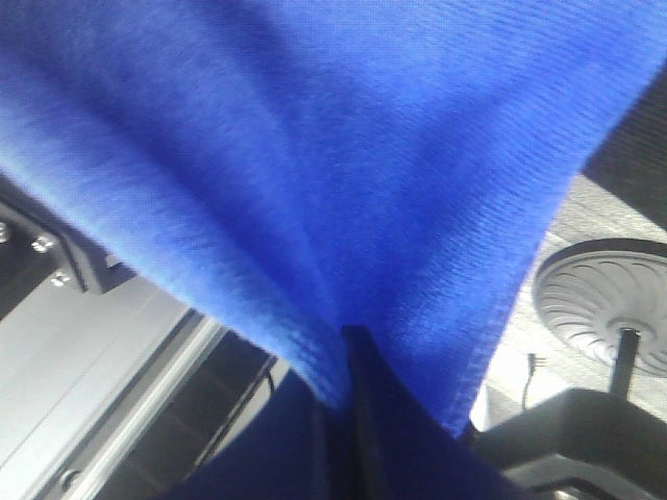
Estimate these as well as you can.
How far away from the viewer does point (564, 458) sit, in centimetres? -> About 18.3 cm.
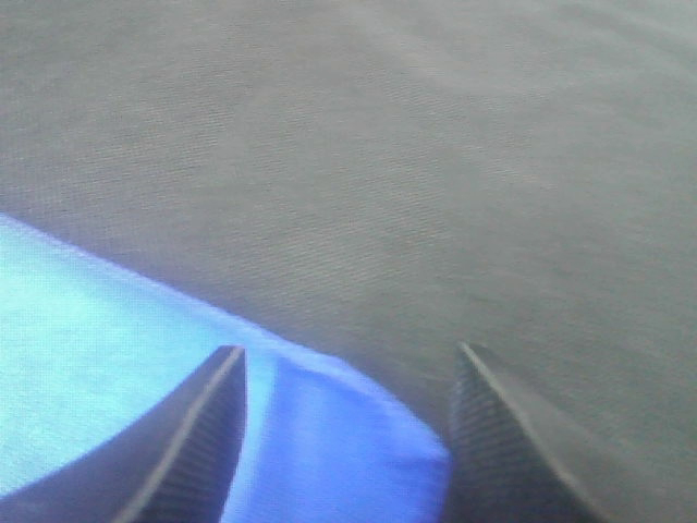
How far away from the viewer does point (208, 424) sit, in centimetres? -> About 9.1 cm.
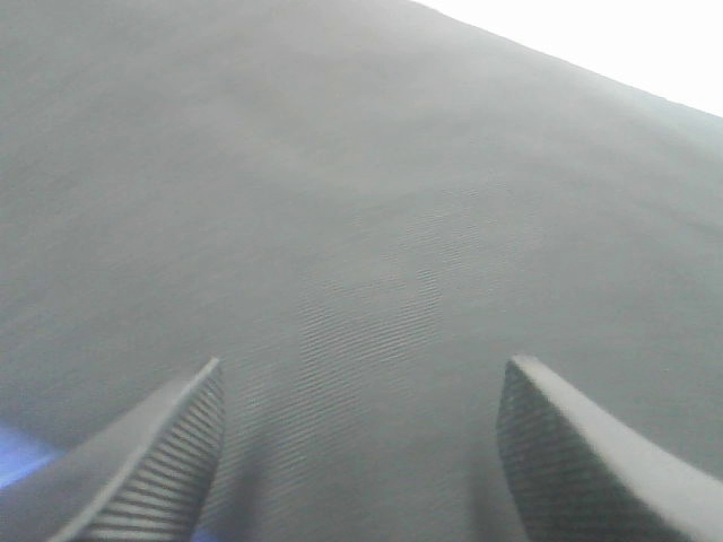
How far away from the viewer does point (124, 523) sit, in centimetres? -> About 7.3 cm.
